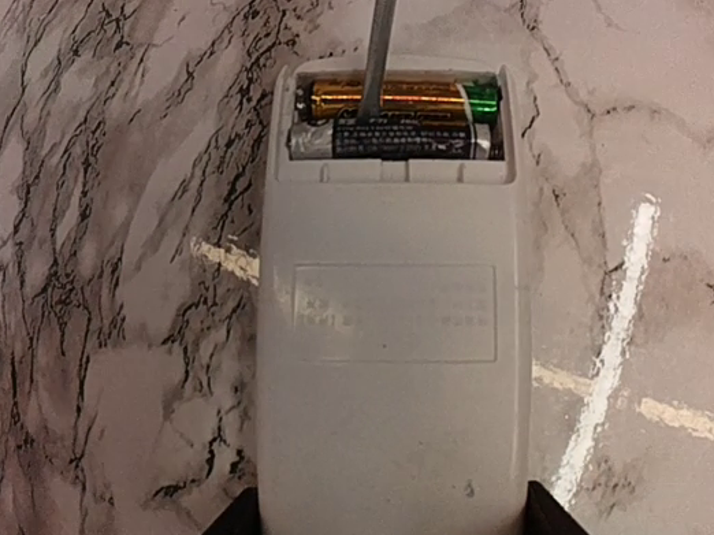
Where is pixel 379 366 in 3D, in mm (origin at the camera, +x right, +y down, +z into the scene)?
(4, 18, 84)

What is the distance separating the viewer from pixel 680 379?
0.093 m

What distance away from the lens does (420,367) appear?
3.26 inches

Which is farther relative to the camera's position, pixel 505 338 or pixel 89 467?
pixel 89 467

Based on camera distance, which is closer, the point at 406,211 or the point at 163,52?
the point at 406,211

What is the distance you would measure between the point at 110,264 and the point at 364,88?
78 millimetres

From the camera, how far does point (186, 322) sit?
106 millimetres

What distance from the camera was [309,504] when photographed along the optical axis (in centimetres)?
8.0

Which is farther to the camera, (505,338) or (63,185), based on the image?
(63,185)

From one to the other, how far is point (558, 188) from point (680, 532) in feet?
0.320

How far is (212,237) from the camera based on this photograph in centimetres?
10.8

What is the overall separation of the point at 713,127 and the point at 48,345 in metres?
0.197

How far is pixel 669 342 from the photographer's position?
0.094m

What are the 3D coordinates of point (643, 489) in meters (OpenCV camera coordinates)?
(0.070, 0.055, 0.090)

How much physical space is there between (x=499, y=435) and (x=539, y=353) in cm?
2.6

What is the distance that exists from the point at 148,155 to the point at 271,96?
0.037 m

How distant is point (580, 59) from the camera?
0.106 meters

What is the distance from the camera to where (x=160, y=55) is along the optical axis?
118mm

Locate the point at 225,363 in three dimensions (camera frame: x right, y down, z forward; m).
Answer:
(-0.031, 0.022, 0.103)

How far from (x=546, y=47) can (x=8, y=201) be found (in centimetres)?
16.5

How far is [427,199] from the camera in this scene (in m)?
0.089
